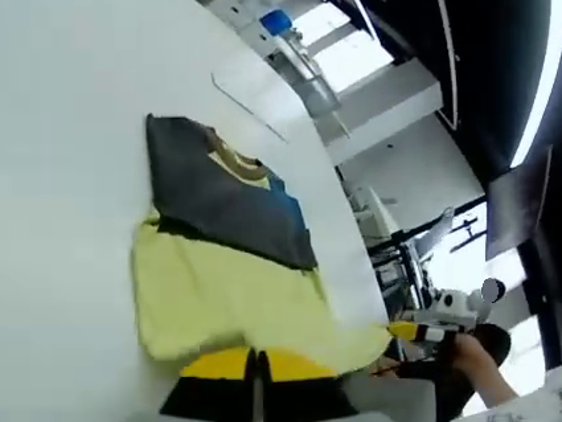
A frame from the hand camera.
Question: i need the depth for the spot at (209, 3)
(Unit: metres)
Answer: Its depth is about 1.82 m.

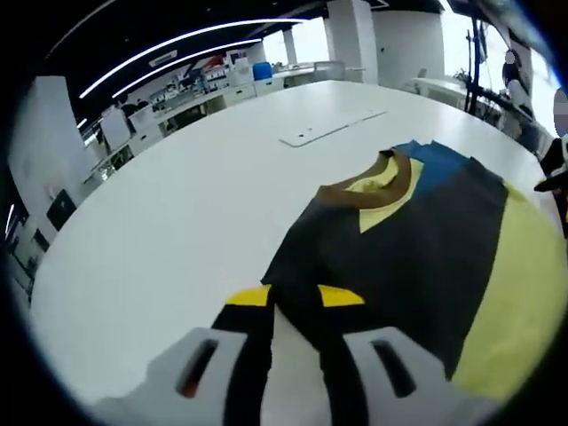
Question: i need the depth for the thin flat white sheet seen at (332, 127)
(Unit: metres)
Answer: Its depth is about 0.34 m.

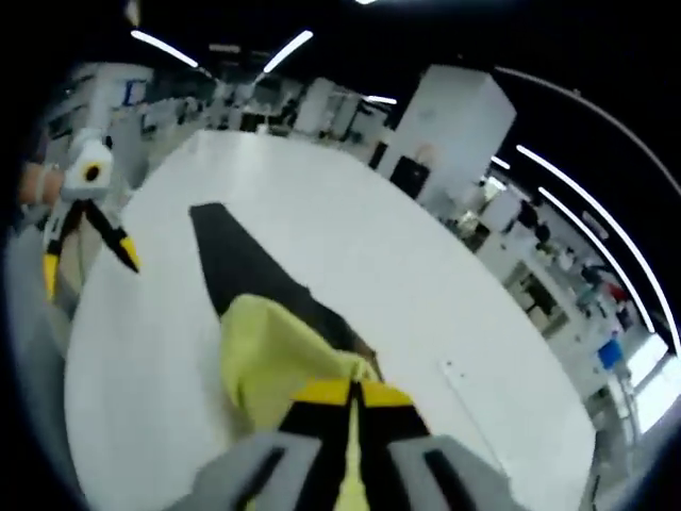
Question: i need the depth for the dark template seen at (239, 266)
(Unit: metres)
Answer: Its depth is about 0.33 m.

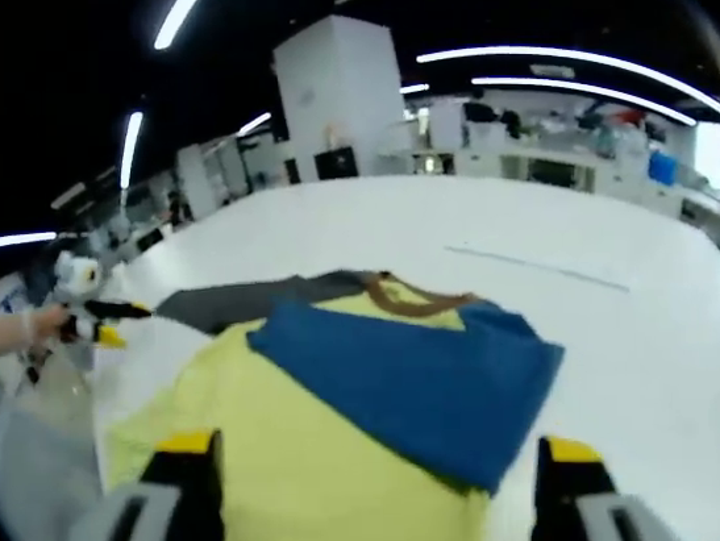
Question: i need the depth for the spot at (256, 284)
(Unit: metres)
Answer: Its depth is about 0.44 m.

